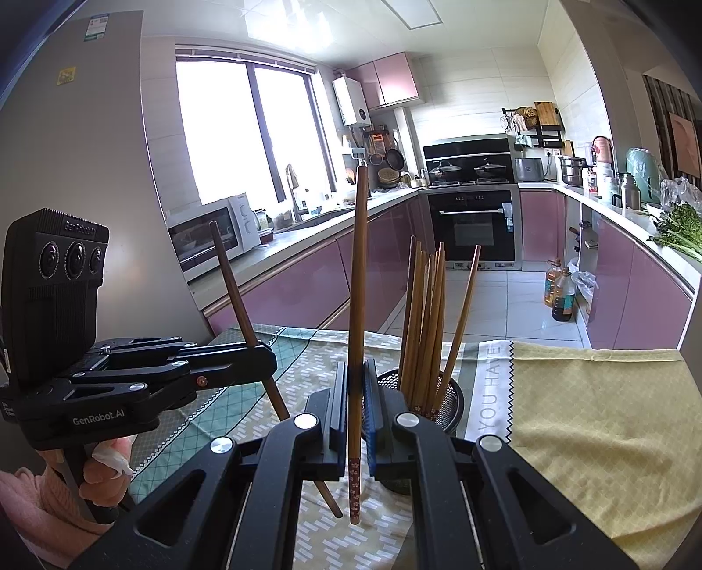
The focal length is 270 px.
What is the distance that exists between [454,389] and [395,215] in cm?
183.9

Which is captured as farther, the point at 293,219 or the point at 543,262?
the point at 543,262

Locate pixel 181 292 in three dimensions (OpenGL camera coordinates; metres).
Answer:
(-0.411, 0.026, -0.552)

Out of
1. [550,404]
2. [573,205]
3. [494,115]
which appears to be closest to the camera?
[550,404]

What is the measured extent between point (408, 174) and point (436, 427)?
2.878 meters

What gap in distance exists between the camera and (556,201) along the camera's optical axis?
1.632 m

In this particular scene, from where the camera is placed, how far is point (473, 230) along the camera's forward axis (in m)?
2.173

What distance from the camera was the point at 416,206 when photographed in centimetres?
225.4

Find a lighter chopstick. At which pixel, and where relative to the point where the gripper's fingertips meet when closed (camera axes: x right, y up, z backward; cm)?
[358, 281], offset (0.1, 4.6, 1.8)

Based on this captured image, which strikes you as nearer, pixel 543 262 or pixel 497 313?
pixel 497 313

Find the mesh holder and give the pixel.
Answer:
[452, 395]

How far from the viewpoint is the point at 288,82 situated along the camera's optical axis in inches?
67.93

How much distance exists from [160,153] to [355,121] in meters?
1.843

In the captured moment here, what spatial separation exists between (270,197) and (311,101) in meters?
1.186

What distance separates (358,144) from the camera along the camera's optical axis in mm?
2318

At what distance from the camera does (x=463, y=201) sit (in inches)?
82.30

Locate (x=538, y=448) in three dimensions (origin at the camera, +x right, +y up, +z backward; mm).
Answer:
(191, -150, -199)

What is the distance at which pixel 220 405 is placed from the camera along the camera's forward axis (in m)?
0.379

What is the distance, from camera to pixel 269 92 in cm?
158.3
